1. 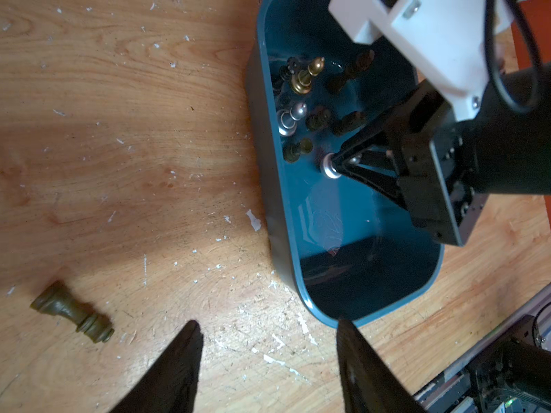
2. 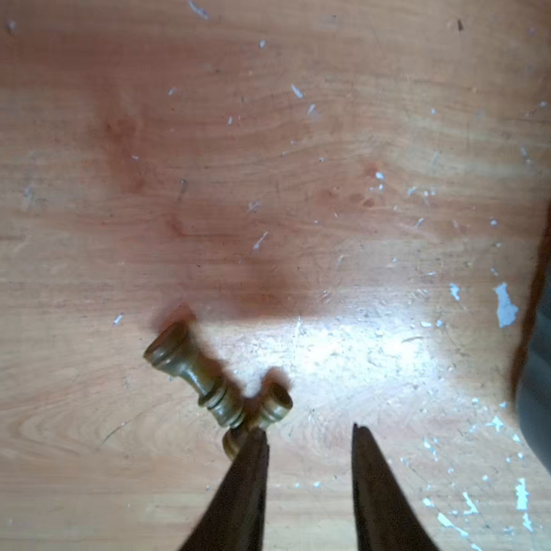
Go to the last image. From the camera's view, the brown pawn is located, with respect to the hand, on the left.
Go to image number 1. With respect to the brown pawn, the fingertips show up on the right side of the frame.
